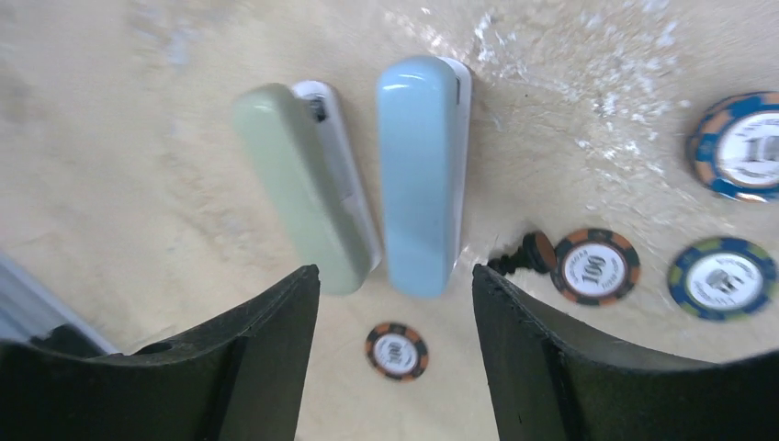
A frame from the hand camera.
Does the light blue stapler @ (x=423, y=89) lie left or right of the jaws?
Right.
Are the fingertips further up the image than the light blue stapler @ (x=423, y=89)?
No.
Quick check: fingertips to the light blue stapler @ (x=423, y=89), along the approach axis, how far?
~5 cm.
